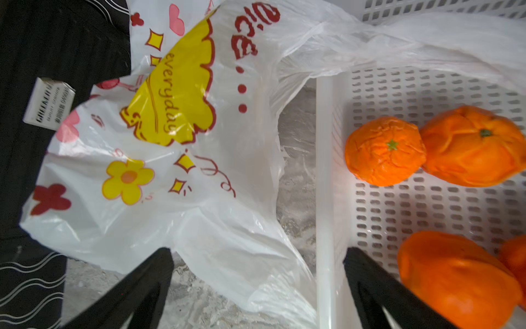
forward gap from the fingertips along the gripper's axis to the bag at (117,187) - 59mm
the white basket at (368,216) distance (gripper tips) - 197mm
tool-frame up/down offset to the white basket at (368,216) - down by 81mm
